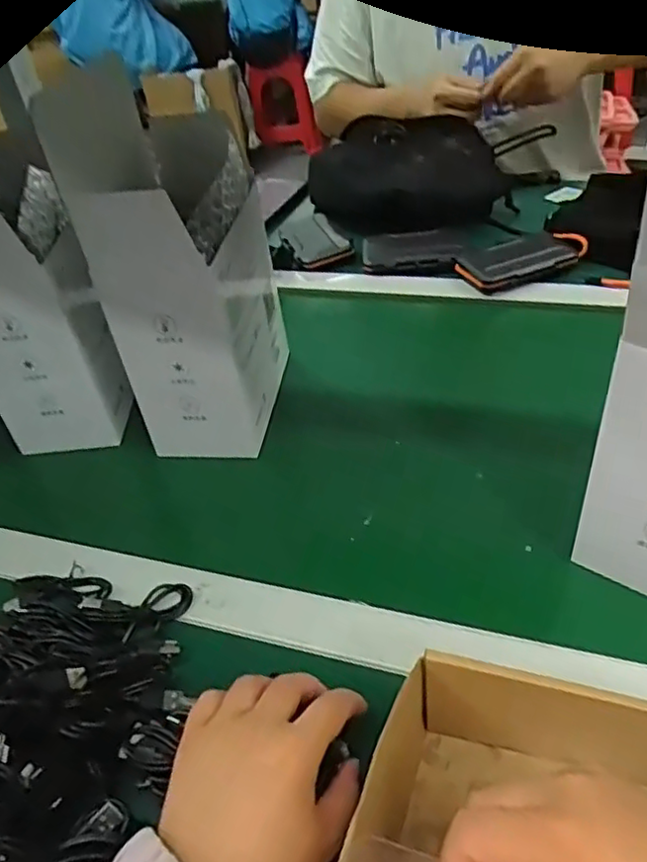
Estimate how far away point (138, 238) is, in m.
0.48
